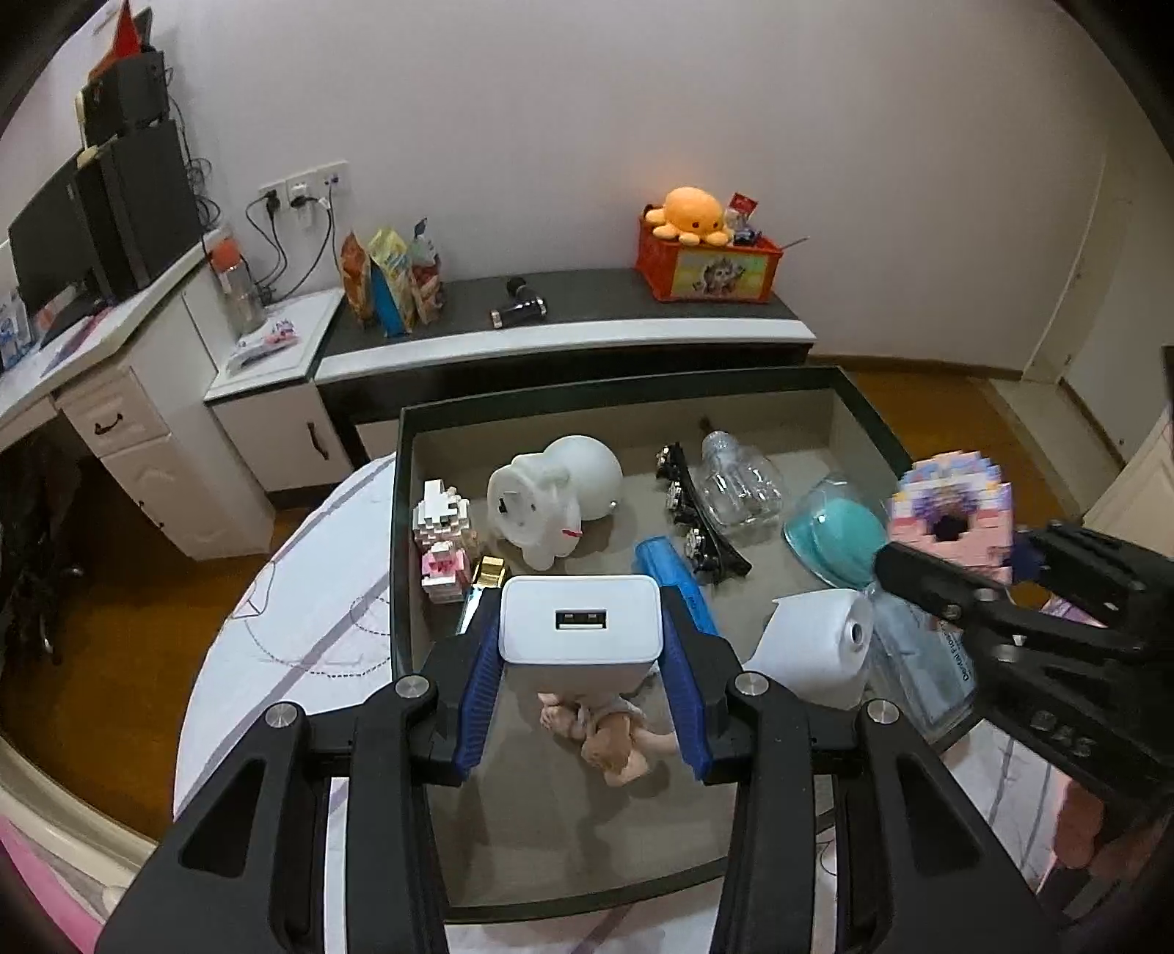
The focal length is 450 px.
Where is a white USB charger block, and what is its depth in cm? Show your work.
Location: (579, 620)
Endpoints: (499, 637), (662, 635)
Size in the image = sqrt((662 - 499)**2 + (637 - 635)**2) = 163 px
Real size ~ 3.8 cm
Distance from the camera = focal length * real size / size in the image = 450 * 3.8 / 163 = 10.5 cm
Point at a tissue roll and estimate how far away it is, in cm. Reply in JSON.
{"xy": [814, 638], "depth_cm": 15.3}
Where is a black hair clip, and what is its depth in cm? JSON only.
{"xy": [690, 514], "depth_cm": 23.5}
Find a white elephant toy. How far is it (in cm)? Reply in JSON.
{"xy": [539, 507], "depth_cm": 19.4}
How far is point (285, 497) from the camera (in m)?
1.063
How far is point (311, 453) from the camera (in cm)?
96.7
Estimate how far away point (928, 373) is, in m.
1.659
